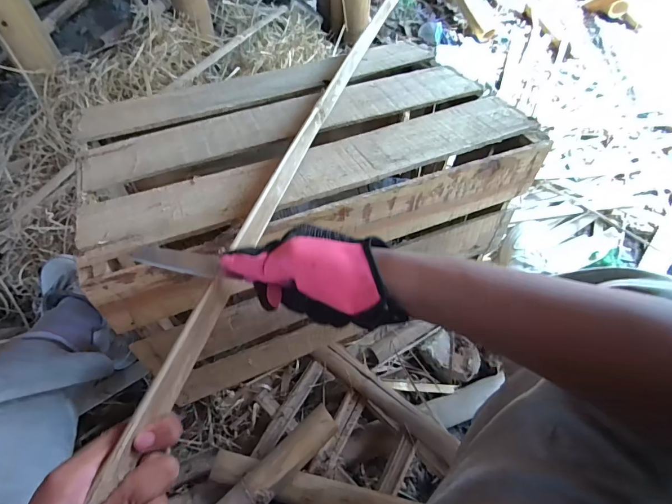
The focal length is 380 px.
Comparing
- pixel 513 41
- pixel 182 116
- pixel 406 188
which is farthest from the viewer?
pixel 513 41

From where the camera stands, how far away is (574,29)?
1.503 metres

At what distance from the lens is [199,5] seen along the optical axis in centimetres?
107.7

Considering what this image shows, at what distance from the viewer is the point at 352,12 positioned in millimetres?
1238

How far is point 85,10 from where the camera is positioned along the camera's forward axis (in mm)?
1339

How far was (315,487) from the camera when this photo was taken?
553 millimetres

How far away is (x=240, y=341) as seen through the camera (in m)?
0.561

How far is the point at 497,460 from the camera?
0.341 metres

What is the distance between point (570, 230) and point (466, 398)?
0.536 meters

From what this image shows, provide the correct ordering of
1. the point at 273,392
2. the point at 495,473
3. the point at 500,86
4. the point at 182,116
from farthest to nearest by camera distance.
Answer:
the point at 500,86 → the point at 273,392 → the point at 182,116 → the point at 495,473

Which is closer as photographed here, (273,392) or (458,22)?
(273,392)

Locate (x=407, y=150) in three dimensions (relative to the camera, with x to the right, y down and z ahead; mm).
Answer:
(91, -131, 498)

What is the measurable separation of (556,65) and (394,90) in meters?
1.098

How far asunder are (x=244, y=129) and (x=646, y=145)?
124.8 cm

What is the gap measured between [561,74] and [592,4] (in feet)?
1.686

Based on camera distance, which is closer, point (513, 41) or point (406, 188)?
point (406, 188)

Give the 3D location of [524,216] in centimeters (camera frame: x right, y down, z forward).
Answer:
(44.2, -8.5, 92.5)

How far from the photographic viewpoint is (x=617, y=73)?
1.351 meters

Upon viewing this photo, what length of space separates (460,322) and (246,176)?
0.301 m

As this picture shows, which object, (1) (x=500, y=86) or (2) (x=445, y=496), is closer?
(2) (x=445, y=496)

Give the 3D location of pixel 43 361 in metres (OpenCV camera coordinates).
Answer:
(-0.370, 0.138, 0.467)

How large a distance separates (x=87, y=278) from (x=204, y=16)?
103.4 centimetres

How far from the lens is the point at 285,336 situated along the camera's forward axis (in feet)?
2.014
